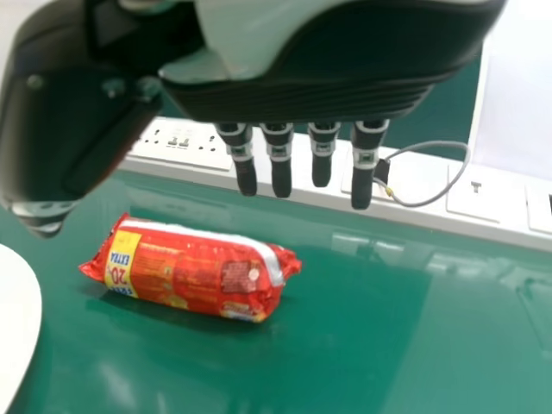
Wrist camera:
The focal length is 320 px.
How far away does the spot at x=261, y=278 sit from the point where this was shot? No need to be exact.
205 millimeters

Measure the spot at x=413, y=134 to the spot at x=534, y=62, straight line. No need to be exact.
250 millimeters

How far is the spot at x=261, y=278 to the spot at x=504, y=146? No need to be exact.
483 millimeters

